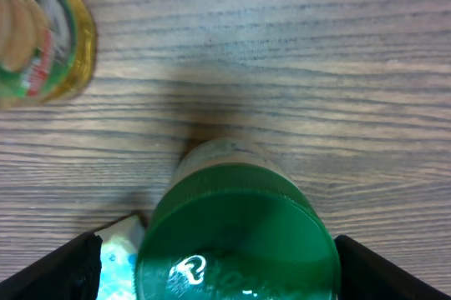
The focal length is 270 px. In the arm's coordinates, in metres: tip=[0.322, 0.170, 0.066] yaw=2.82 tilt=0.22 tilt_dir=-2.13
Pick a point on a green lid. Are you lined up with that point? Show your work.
Green lid: pixel (238, 244)
Spot straight below the gripper: (221, 247)
Offset right in the picture: about 0.003 m
Offset up in the picture: about 0.012 m
Picture right, in the arm's axes = (cos(yaw), sin(yaw)) = (cos(2.82), sin(2.82)) = (-0.949, 0.316)
Picture up, in the arm's axes = (-sin(yaw), cos(yaw)) = (-0.316, -0.949)
Move = offset right * picture right + offset up * picture up = 0.003 * (-0.949, 0.316) + 0.012 * (-0.316, -0.949) = (-0.007, -0.010) m
New position = tip + move = (0.322, 0.170) + (-0.007, -0.010) = (0.315, 0.160) m
Distance to move = sqrt((-0.007)^2 + (-0.010)^2) = 0.012 m
Lined up (within 0.02 m)? 0.012 < 0.02, so yes
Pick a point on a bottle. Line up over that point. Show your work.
Bottle: pixel (27, 38)
Spot straight below the gripper: (221, 247)
Offset right in the picture: about -0.069 m
Offset up in the picture: about 0.072 m
Picture right, in the arm's axes = (cos(yaw), sin(yaw)) = (cos(2.82), sin(2.82)) = (-0.949, 0.316)
Picture up, in the arm's axes = (-sin(yaw), cos(yaw)) = (-0.316, -0.949)
Move = offset right * picture right + offset up * picture up = -0.069 * (-0.949, 0.316) + 0.072 * (-0.316, -0.949) = (0.043, -0.090) m
New position = tip + move = (0.322, 0.170) + (0.043, -0.090) = (0.365, 0.080) m
Distance to move = sqrt(0.043^2 + (-0.090)^2) = 0.100 m
Already lined up (within 0.02 m)? 0.100 >= 0.02, so no
